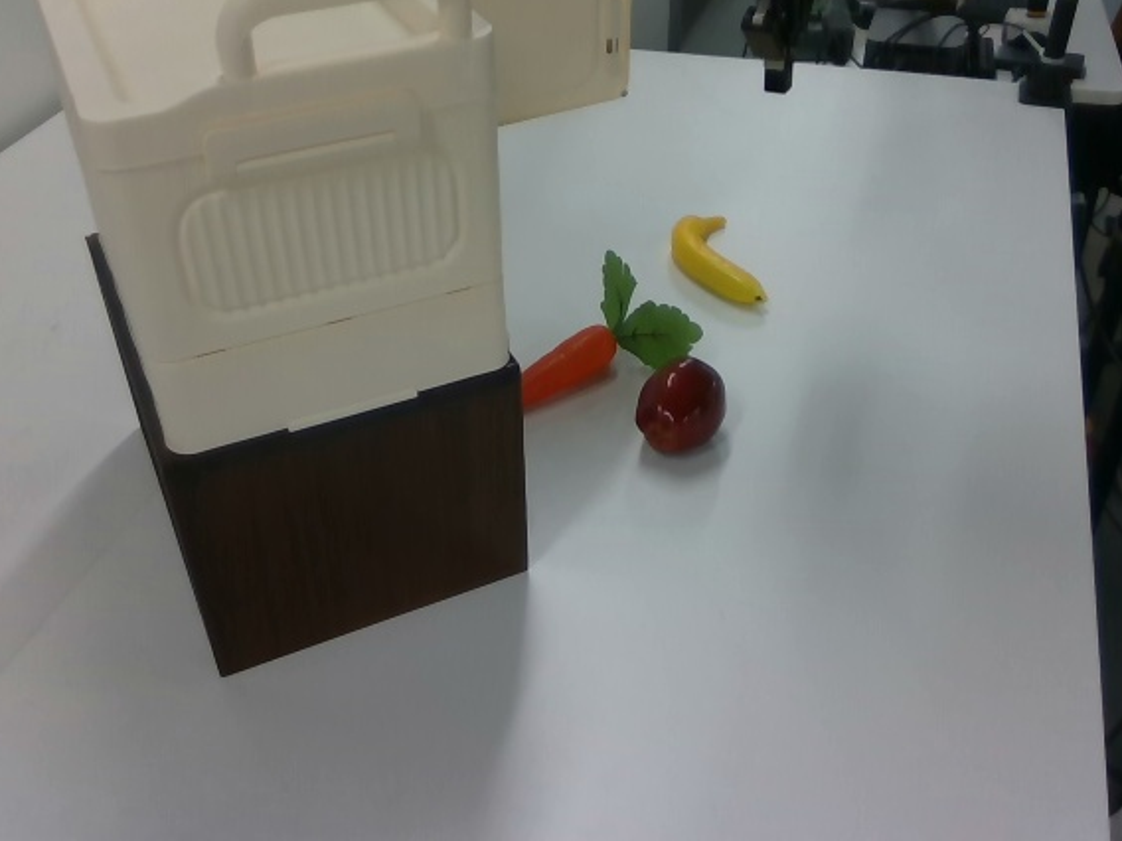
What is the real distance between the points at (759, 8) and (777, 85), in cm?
9.5
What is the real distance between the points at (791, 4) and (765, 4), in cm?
3.3
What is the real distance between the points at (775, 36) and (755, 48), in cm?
2.9
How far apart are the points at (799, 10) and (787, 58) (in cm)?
4.2
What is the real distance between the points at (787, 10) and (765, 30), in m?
0.04
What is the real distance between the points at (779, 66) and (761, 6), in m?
0.08
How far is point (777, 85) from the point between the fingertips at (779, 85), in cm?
1.7
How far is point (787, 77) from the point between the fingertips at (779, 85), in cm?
1.9
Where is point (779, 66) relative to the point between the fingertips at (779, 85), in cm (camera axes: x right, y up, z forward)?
-0.6, 1.1, -3.0
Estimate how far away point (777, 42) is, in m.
1.03
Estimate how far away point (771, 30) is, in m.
1.01
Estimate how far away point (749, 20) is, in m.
1.01
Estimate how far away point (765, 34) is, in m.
1.02
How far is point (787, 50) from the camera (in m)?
1.06
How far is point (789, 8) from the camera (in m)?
1.03
